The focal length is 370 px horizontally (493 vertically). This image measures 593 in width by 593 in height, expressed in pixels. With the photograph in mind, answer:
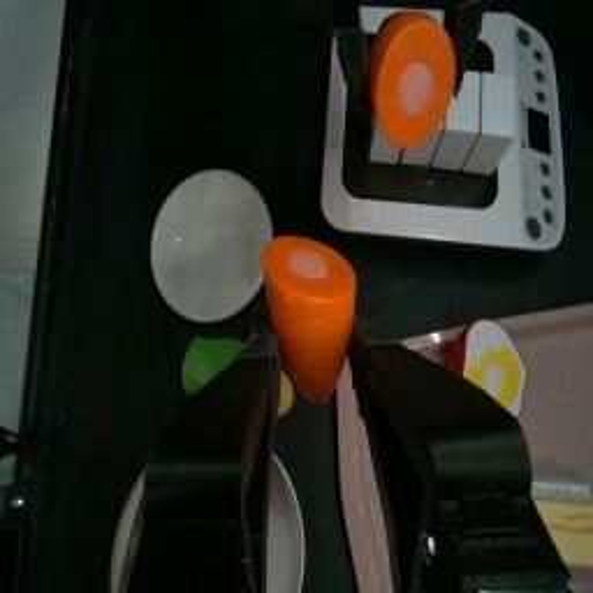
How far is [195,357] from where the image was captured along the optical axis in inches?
9.93

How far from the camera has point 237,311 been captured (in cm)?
28.4

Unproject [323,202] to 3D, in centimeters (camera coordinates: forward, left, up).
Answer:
(27.4, -1.8, 5.2)

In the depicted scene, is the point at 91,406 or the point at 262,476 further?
the point at 91,406

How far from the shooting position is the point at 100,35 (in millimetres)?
364

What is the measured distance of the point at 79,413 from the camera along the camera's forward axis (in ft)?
0.919

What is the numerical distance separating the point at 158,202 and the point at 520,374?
30.0 centimetres

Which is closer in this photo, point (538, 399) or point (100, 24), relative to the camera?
point (538, 399)

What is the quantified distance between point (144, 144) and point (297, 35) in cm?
16.4

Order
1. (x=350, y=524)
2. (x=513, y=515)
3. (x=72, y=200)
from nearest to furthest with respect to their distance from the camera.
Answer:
(x=513, y=515) → (x=350, y=524) → (x=72, y=200)

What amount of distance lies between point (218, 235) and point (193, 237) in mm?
22

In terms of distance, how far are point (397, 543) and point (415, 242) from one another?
0.196 m

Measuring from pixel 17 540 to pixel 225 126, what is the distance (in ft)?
0.959

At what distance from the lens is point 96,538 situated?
26.0 centimetres

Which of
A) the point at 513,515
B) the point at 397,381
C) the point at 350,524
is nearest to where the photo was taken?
the point at 513,515

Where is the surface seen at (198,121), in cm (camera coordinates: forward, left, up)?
(33.2, 9.2, 11.9)

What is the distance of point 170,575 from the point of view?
0.066 meters

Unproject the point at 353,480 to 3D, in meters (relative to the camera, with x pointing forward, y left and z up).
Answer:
(0.251, -0.038, -0.096)

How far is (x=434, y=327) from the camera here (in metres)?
0.274

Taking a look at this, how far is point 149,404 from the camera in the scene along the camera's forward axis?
0.277m

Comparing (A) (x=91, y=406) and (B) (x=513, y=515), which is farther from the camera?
(A) (x=91, y=406)

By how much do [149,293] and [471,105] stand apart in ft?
0.853

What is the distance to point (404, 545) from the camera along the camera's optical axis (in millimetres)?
100
